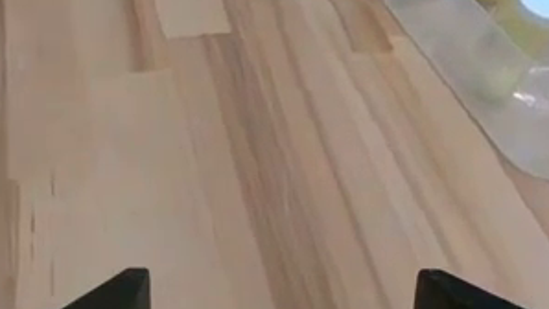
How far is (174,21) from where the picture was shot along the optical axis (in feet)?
1.23

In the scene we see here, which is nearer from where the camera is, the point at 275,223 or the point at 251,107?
the point at 275,223

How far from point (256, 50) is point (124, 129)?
9.9 cm

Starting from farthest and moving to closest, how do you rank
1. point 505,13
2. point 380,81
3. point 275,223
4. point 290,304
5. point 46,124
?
1. point 380,81
2. point 505,13
3. point 46,124
4. point 275,223
5. point 290,304

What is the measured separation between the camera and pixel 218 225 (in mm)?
285

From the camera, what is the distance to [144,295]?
9.5 centimetres

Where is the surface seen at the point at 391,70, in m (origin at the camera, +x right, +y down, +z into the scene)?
(0.070, -0.050, 0.370)

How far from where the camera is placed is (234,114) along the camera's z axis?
33.1 centimetres

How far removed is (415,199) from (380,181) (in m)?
0.02

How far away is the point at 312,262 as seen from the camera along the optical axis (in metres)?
0.28

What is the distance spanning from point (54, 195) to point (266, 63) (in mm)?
147

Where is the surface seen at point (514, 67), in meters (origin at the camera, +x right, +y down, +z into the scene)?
(0.120, -0.043, 0.311)

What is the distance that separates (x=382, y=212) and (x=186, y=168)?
0.332ft

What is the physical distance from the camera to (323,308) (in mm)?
265

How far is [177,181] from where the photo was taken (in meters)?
0.30

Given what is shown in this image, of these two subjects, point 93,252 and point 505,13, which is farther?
point 505,13

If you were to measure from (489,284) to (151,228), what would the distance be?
0.16m

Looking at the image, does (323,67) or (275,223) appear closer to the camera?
(275,223)

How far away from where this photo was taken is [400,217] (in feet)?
0.99

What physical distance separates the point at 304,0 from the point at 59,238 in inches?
8.93

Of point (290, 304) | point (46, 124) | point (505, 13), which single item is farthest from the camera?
point (505, 13)

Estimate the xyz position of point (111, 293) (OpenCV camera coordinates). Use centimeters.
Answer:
(-2.5, 2.2, 9.0)

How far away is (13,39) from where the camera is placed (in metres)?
0.35
